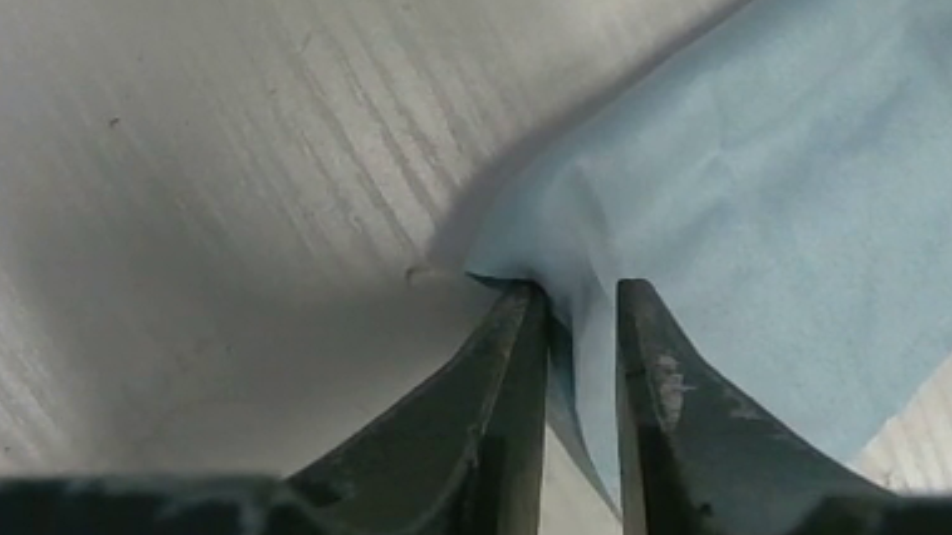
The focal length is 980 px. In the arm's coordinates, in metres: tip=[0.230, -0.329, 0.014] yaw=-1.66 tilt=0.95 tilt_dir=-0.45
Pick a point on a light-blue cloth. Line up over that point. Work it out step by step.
Light-blue cloth: pixel (835, 177)
Spot straight below the gripper: (571, 299)
Error right in the image ≈ 0.055 m
Error up in the image ≈ 0.018 m
Image right, in the arm's axes = (cos(yaw), sin(yaw)) = (cos(-1.66), sin(-1.66)) = (-0.089, -0.996)
Image up, in the arm's axes = (-sin(yaw), cos(yaw)) = (0.996, -0.089)
Move = error right × image right + error up × image up = 0.055 × (-0.089, -0.996) + 0.018 × (0.996, -0.089) = (0.013, -0.056) m
Goal = tip + move = (0.230, -0.329) + (0.013, -0.056) = (0.243, -0.385) m
Length of the move = √(0.013² + (-0.056)²) = 0.057 m
Already lined up (within 0.02 m)? 0.057 ≥ 0.02, so no
